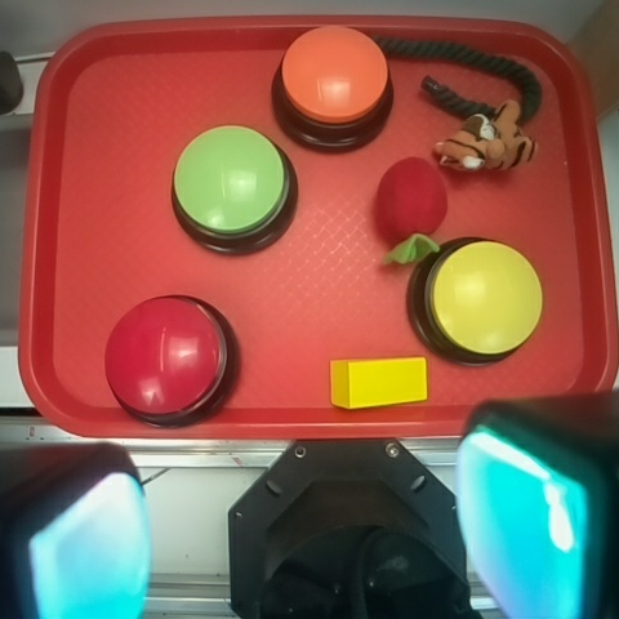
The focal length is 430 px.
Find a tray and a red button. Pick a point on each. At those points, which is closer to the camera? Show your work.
Tray: at (129, 90), depth ≈ 30.8 cm
Red button: at (164, 351), depth ≈ 24.9 cm
Depths: 24.9 < 30.8
Closer to the camera: red button
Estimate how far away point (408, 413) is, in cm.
28.1
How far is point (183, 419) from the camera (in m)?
0.255
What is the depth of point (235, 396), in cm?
28.6
